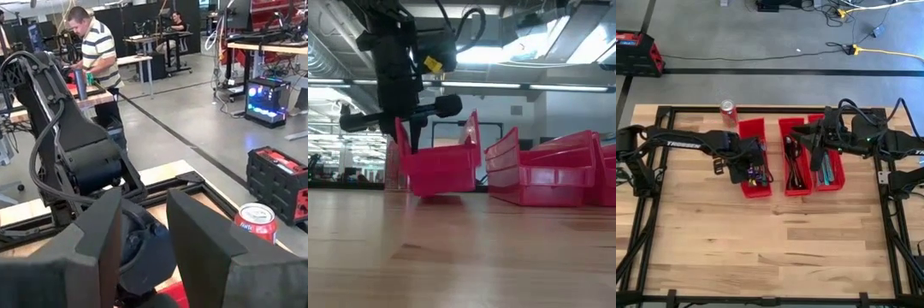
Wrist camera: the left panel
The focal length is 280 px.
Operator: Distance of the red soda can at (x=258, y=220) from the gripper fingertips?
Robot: About 0.413 m from the red soda can at (x=258, y=220).
